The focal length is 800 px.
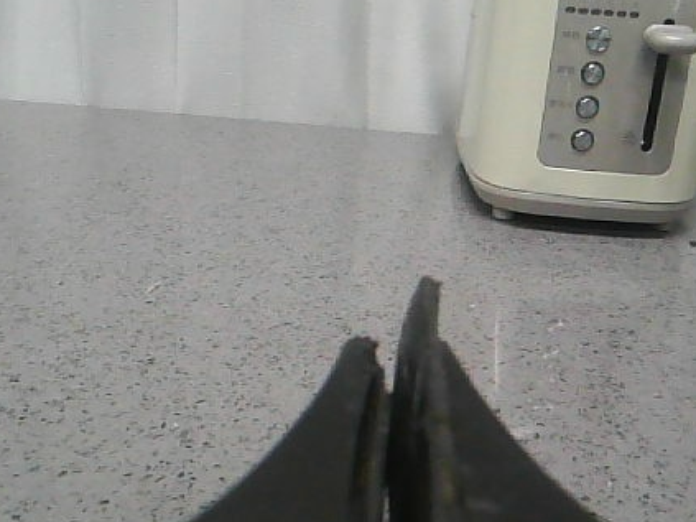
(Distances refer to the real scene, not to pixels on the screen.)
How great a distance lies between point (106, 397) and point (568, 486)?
170 millimetres

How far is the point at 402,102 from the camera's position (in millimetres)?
755

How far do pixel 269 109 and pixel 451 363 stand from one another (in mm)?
679

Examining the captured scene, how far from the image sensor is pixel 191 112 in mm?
772

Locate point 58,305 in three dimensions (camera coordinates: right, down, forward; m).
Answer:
(-0.132, 0.020, 0.383)

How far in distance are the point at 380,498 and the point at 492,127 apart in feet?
1.43

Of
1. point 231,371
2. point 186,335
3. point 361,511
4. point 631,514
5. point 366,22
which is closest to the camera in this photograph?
point 361,511

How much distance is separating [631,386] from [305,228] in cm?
22.9

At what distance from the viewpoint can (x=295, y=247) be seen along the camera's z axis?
464mm

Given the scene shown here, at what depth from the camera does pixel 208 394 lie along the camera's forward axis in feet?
1.04

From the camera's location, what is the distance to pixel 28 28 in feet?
2.46

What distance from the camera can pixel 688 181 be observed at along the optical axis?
49.5 cm

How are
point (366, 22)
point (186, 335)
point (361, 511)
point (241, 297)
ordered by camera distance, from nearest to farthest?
1. point (361, 511)
2. point (186, 335)
3. point (241, 297)
4. point (366, 22)

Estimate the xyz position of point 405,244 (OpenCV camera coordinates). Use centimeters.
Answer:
(3.4, -1.0, 47.7)

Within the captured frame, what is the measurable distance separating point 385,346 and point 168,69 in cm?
49.0

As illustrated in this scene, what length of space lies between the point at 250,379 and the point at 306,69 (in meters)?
0.48

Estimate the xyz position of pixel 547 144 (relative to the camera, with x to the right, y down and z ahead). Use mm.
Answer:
(122, -72, 487)

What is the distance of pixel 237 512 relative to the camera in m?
0.07

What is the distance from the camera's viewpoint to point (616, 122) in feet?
1.56

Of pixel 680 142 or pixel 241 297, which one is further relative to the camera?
pixel 680 142

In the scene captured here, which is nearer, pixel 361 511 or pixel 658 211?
pixel 361 511

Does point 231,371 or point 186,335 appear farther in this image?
point 186,335

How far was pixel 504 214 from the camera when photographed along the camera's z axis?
0.52 meters
